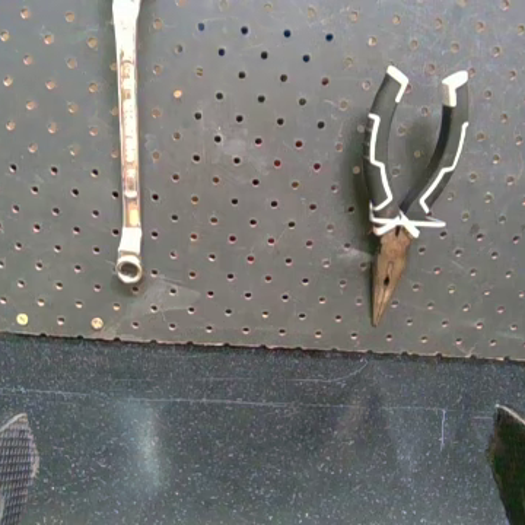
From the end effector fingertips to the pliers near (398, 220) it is 0.216 m.
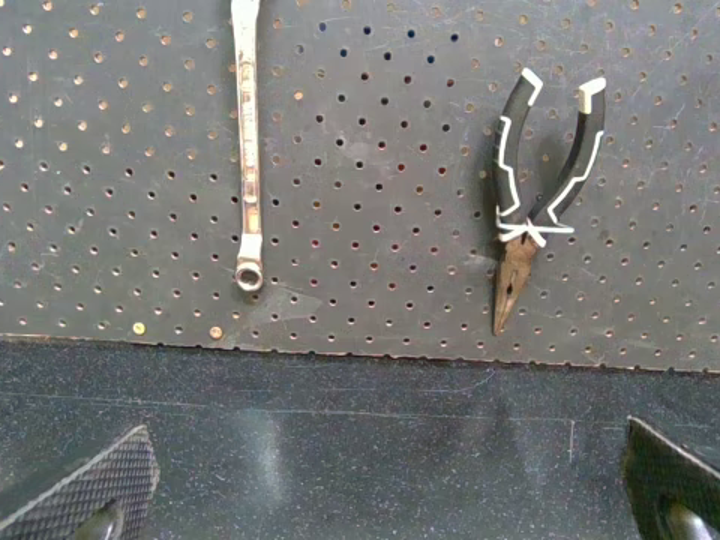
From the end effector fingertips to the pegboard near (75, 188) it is 0.290 m.
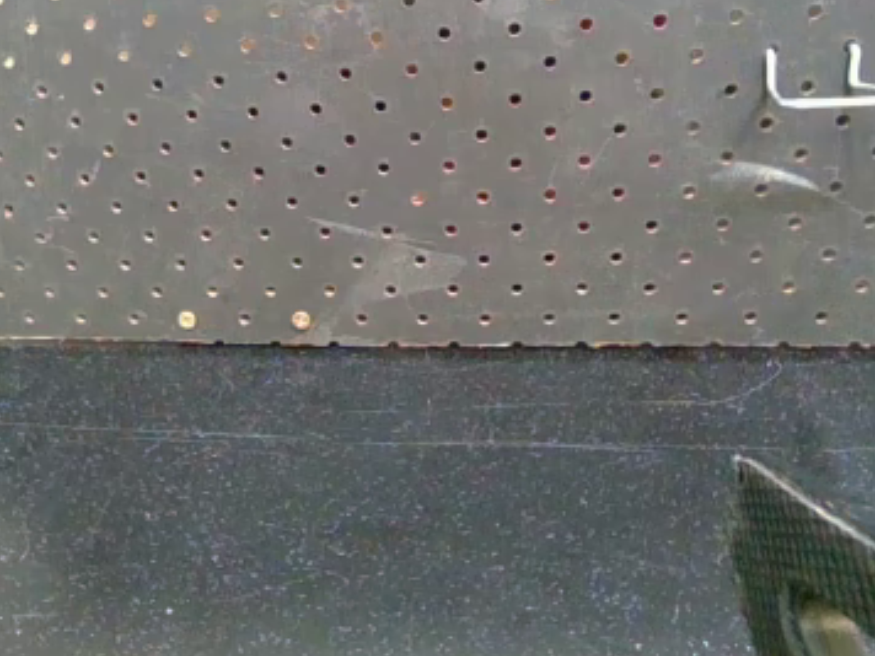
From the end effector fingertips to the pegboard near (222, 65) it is 0.244 m.
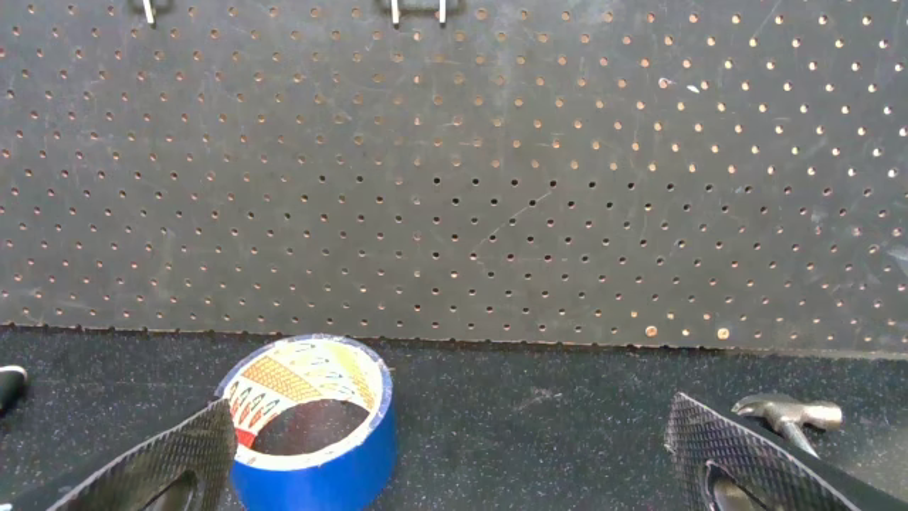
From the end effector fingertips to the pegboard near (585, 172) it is 0.233 m.
